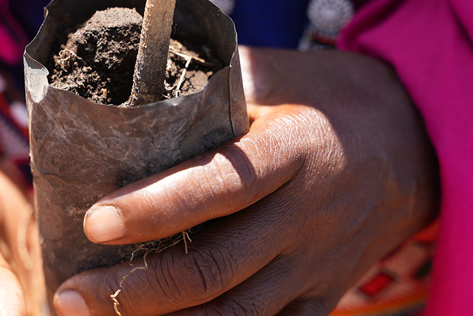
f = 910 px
The straight-line distance between the small root near [144, 260] and the black plastic planting bag near [121, 154] is 3.9cm.
